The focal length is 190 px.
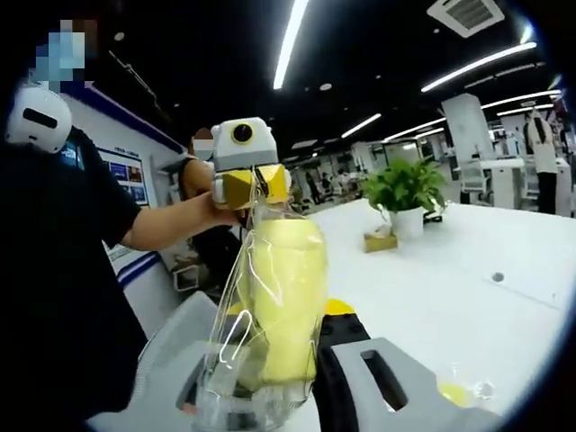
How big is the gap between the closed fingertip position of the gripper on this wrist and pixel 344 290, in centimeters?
42.1

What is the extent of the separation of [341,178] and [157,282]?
4.957m

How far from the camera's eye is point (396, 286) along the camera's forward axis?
415 mm

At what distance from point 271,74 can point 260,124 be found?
2.901 metres

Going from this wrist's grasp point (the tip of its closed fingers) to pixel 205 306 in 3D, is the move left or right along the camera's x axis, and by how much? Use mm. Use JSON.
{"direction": "left", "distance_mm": 200}

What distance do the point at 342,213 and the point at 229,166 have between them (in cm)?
139.7

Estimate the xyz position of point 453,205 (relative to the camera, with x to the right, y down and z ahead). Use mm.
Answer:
(944, -42, 797)

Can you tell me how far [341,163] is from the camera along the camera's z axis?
514.4 centimetres

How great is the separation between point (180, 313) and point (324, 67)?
3.275m

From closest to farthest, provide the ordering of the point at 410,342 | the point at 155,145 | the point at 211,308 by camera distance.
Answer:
the point at 410,342
the point at 211,308
the point at 155,145

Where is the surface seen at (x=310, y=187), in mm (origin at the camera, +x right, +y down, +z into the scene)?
(612, -724, 5389)

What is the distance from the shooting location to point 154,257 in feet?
4.980

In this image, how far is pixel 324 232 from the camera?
1.119 metres

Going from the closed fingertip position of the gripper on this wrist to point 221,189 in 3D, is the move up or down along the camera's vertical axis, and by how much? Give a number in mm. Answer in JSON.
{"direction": "up", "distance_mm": 74}

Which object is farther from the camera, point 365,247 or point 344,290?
point 365,247

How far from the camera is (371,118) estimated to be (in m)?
4.260

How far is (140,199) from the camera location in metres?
1.631

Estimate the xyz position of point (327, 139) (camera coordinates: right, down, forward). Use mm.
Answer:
(1077, -2093, 5104)

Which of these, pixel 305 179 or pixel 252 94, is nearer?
pixel 252 94

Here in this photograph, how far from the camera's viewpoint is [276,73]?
2.045 metres

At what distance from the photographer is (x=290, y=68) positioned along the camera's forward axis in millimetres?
2266

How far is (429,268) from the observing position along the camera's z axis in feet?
1.376

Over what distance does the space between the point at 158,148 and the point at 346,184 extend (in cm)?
462.5

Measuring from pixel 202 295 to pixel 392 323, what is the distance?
421 mm

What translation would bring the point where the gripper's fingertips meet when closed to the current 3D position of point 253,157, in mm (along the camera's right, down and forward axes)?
(-52, -118, 76)

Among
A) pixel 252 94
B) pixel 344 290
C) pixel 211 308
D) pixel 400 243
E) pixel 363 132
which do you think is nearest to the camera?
pixel 211 308
